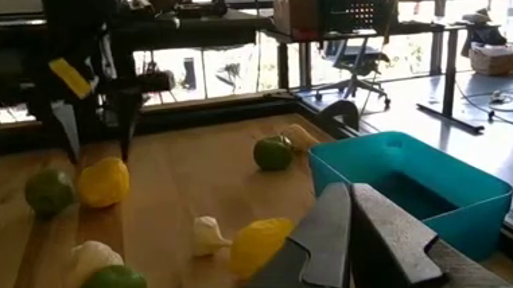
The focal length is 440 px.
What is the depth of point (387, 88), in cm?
403.7
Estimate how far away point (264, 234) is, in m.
0.36
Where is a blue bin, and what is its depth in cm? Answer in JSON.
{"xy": [427, 197], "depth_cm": 48.3}
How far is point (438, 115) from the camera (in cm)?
351.3
